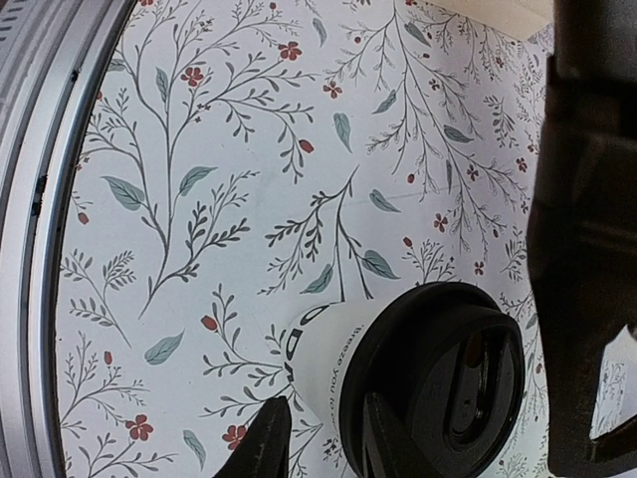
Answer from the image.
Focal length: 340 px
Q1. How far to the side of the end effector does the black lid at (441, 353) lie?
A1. Should be 0.04 m to the right.

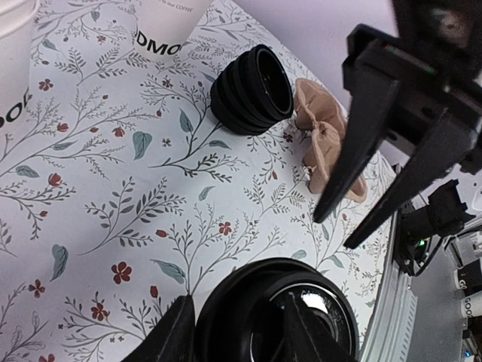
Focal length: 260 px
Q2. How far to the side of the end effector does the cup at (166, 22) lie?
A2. Should be 0.08 m to the left.

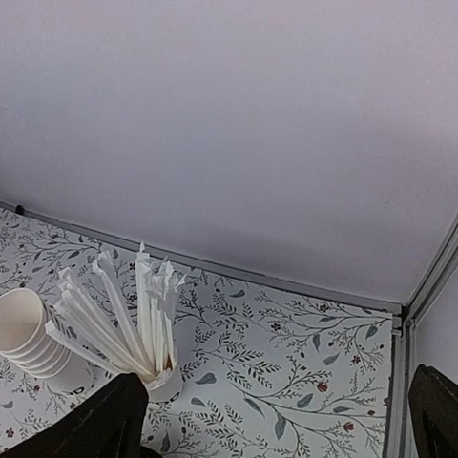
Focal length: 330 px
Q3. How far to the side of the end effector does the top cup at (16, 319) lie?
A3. Should be 0.33 m to the left.

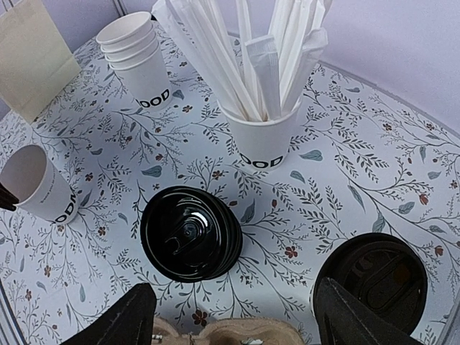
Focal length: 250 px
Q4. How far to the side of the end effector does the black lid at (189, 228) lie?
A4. Should be 0.04 m to the left.

